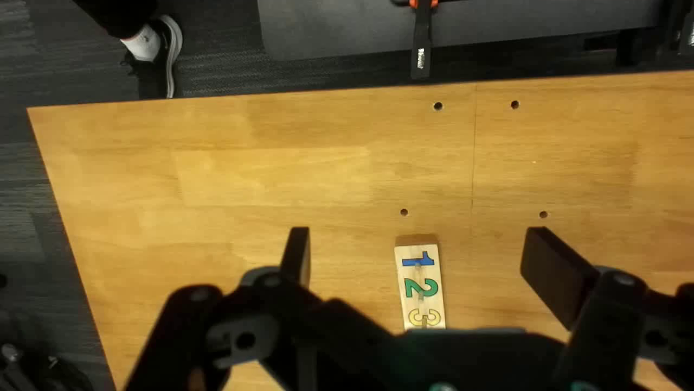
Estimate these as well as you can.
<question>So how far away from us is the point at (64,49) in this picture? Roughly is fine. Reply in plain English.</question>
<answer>The camera's distance to the point at (64,49) comes out to 1.27 m.</answer>
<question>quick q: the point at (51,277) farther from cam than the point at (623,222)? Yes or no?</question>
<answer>yes</answer>
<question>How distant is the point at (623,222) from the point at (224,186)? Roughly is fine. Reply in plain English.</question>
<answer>In the real scene, the point at (224,186) and the point at (623,222) are separated by 0.49 m, point to point.</answer>
